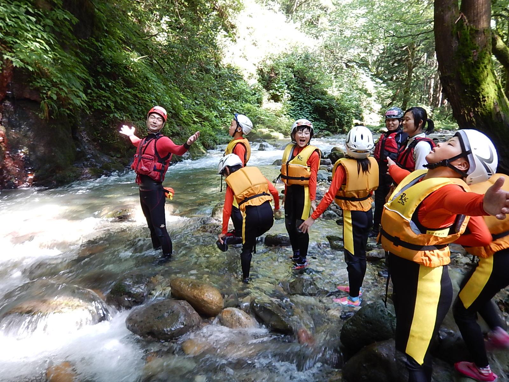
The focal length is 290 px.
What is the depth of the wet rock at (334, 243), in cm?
537.1
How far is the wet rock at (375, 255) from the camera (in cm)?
469.5
